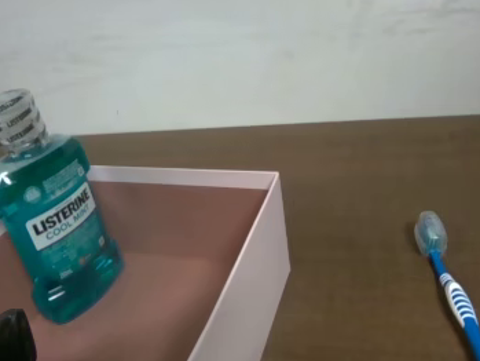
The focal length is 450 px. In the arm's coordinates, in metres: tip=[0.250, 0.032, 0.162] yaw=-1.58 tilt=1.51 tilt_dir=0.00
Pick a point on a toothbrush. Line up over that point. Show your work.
Toothbrush: pixel (429, 226)
Going straight down, the gripper lands: below the picture
Gap right in the picture: about 0.128 m
Gap up in the picture: about 0.228 m
Picture right, in the arm's axes = (cos(yaw), sin(yaw)) = (cos(-1.58), sin(-1.58)) = (-0.009, -1.000)
Picture up, in the arm's axes = (-sin(yaw), cos(yaw)) = (1.000, -0.009)
Move = gap right * picture right + gap up * picture up = 0.128 * (-0.009, -1.000) + 0.228 * (1.000, -0.009) = (0.227, -0.130) m
Target = tip + move = (0.250, 0.032) + (0.227, -0.130) = (0.477, -0.098) m
Distance to move = sqrt(0.227^2 + (-0.130)^2) = 0.262 m
Already lined up (within 0.02 m)? 0.262 >= 0.02, so no
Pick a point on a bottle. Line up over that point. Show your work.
Bottle: pixel (35, 186)
Going straight down, the gripper lands: below the picture
Gap right in the picture: about -0.151 m
Gap up in the picture: about 0.189 m
Picture right, in the arm's axes = (cos(yaw), sin(yaw)) = (cos(-1.58), sin(-1.58)) = (-0.009, -1.000)
Picture up, in the arm's axes = (-sin(yaw), cos(yaw)) = (1.000, -0.009)
Move = gap right * picture right + gap up * picture up = -0.151 * (-0.009, -1.000) + 0.189 * (1.000, -0.009) = (0.190, 0.149) m
Target = tip + move = (0.250, 0.032) + (0.190, 0.149) = (0.440, 0.181) m
Distance to move = sqrt(0.190^2 + 0.149^2) = 0.241 m
Already lined up (within 0.02 m)? 0.241 >= 0.02, so no
